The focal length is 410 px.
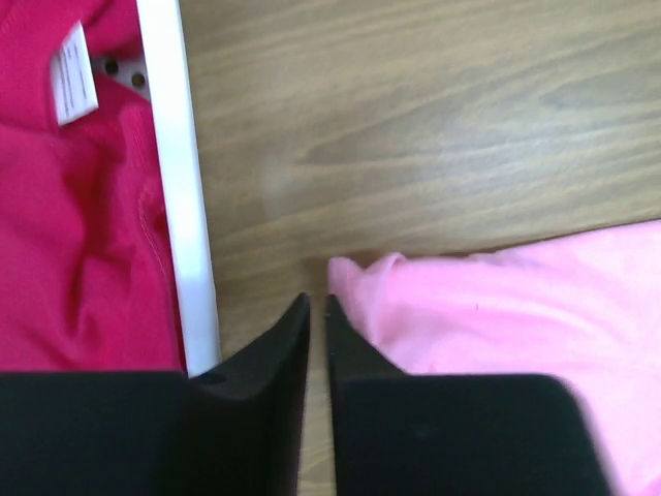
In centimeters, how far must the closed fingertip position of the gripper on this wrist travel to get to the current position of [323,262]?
5.4

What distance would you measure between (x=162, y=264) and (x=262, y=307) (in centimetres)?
9.8

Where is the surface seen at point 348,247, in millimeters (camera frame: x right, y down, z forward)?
(8, -3, 202)

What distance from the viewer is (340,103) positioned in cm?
19.0

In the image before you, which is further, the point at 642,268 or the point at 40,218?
the point at 642,268

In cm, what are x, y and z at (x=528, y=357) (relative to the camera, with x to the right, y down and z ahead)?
(10.4, 5.5, 21.4)

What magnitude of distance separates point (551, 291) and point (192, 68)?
0.675 ft

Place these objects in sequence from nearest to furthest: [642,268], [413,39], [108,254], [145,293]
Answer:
[145,293], [108,254], [413,39], [642,268]

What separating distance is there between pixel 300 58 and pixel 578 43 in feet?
0.44

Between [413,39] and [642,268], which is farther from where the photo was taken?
[642,268]

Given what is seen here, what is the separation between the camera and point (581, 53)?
0.19 m

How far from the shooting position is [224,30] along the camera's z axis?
18.0 cm

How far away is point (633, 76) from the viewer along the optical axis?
0.648 feet

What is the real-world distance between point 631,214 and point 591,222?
0.02 m

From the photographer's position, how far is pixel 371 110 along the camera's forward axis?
0.19 metres

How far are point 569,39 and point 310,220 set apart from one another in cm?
15.2

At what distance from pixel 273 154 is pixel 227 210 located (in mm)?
34

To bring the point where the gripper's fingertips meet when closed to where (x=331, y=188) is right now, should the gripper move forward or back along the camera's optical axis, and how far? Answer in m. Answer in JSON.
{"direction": "forward", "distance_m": 0.047}

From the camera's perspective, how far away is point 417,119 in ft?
0.64

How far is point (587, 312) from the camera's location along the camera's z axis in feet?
0.69

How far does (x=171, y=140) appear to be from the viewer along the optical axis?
0.342 ft

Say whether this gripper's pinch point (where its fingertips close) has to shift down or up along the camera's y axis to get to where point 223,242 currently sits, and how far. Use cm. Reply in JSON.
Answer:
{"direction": "up", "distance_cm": 2.2}

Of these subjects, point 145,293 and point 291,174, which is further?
point 291,174

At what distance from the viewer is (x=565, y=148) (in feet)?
0.66

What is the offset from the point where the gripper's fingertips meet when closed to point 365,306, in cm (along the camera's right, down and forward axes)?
(2.1, 0.9, 4.9)

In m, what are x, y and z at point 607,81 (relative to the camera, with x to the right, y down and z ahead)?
(0.135, -0.085, 0.197)

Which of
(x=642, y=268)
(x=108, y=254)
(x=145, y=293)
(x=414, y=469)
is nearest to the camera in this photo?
(x=414, y=469)
